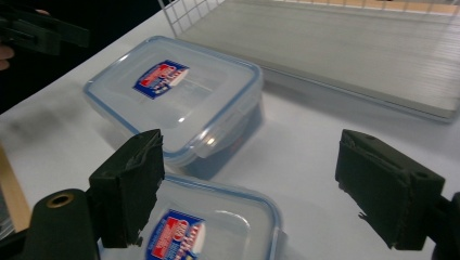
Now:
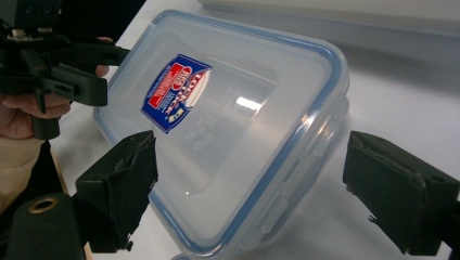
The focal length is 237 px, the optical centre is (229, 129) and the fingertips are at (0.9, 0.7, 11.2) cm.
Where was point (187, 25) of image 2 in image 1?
[172, 44]
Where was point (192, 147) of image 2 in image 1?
[170, 106]
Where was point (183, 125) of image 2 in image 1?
[166, 95]
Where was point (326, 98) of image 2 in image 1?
[250, 85]
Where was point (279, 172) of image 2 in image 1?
[223, 116]
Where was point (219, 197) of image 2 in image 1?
[185, 128]
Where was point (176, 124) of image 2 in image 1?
[161, 94]
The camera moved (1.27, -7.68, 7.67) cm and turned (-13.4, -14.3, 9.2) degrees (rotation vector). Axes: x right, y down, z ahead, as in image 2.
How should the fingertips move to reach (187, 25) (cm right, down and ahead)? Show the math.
Same point in image 1: (172, 44)
Lens distortion: small
With the camera's turn undone = (172, 44) rotated by (13.4, 14.3, -9.2) degrees = (211, -14)
Parallax in y = -14 - 25 = -39 px
Pixels from centre = -14 - 129 = -143 px
Depth = (focal length × move down - pixels from centre × move ahead) / parallax = (237 × (-7.68) - (-143) × 7.67) / (-39) = (-1820.16 - (-1096.81)) / (-39) = -723.35 / (-39) = 18.5 cm
Right of the camera = (x - centre x) × depth / focal length = (187 - 229) × 18.5 / 237 = -3.3 cm
Down from the camera = (y - centre y) × depth / focal length = (25 - 129) × 18.5 / 237 = -8.1 cm
Offset = (right, down, depth) - fingertips = (-3.3, -8.1, 18.5) - (0.9, 0.7, 11.2) = (-4.2, -8.8, 7.3) cm
If I closed now, would that point be between the fingertips? no
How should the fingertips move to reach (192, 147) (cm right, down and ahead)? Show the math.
Same point in image 1: (170, 106)
Lens distortion: small
With the camera's turn undone = (170, 106) rotated by (13.4, 14.3, -9.2) degrees = (222, 55)
Parallax in y = 55 - 147 = -92 px
Pixels from centre = 55 - 129 = -74 px
Depth = (focal length × move down - pixels from centre × move ahead) / parallax = (237 × (-7.68) - (-74) × 7.67) / (-92) = (-1820.16 - (-567.58)) / (-92) = -1252.58 / (-92) = 13.6 cm
Right of the camera = (x - centre x) × depth / focal length = (192 - 229) × 13.6 / 237 = -2.1 cm
Down from the camera = (y - centre y) × depth / focal length = (147 - 129) × 13.6 / 237 = 1.0 cm
Offset = (right, down, depth) - fingertips = (-2.1, 1.0, 13.6) - (0.9, 0.7, 11.2) = (-3.0, 0.3, 2.4) cm
If I closed now, would that point be between the fingertips? no
